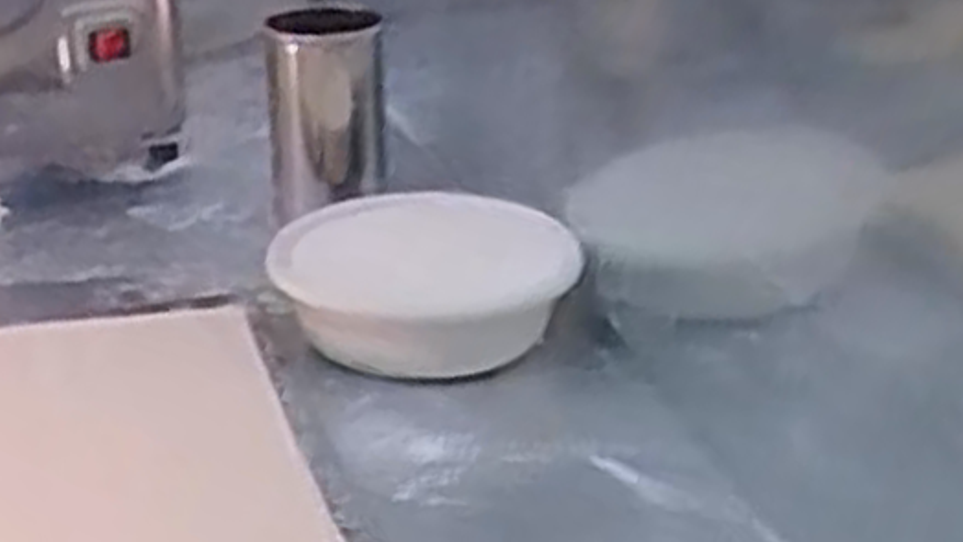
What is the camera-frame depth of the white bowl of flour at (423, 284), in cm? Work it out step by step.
Edge pixels: (265, 264), (584, 264)
Actual size across the view ≈ 20.6 cm
Apparent size = 584 - 265 = 319 px
Focal length ≈ 1460 px
Distance from the camera = focal length * actual size / apparent size = 1460 * 20.6 / 319 = 94.3 cm
